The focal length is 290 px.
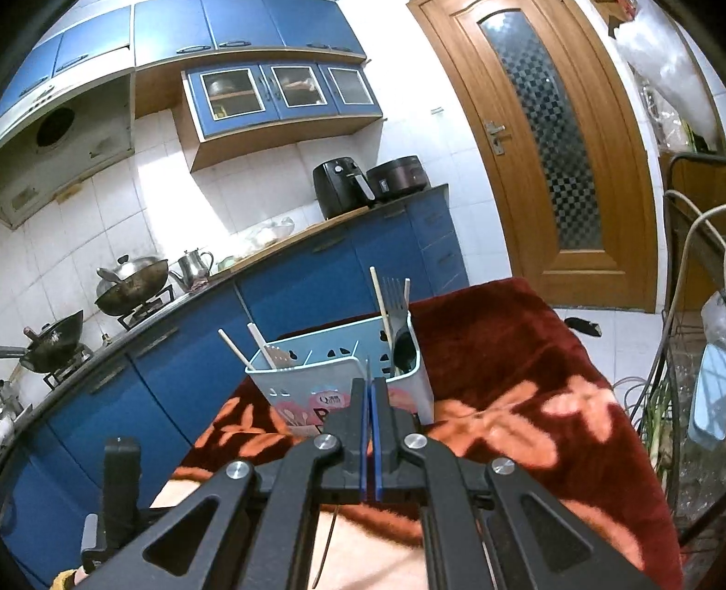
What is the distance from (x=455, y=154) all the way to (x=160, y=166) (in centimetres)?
147.8

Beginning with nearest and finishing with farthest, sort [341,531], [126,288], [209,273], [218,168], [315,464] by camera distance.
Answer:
[315,464] → [341,531] → [126,288] → [209,273] → [218,168]

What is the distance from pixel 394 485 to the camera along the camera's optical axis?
63mm

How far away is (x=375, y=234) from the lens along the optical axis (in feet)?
3.716

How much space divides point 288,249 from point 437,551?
35.47 inches

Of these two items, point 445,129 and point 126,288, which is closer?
point 126,288

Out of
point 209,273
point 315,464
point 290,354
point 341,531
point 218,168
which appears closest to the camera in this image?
point 315,464

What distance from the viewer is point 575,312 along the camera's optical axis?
3.855 feet

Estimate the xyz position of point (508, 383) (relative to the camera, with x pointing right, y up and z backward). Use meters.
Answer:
(0.168, -0.099, -0.286)

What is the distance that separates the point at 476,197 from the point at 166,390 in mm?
1594

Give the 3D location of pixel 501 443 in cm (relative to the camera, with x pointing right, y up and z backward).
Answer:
(12.4, -13.1, -20.7)

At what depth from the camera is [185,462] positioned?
321mm

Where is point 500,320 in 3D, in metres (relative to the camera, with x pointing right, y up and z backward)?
(0.204, -0.035, -0.386)

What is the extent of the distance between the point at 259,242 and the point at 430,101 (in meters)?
1.167

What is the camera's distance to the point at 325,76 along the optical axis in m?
1.180

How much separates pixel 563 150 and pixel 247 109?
1.401m

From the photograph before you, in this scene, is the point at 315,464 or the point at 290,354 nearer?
the point at 315,464

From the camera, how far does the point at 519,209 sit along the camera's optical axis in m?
1.239

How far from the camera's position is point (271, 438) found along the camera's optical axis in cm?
33.0

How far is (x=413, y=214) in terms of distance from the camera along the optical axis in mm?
1300

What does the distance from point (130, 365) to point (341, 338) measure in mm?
647

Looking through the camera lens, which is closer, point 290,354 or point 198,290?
point 290,354

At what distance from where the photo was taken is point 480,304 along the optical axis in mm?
454
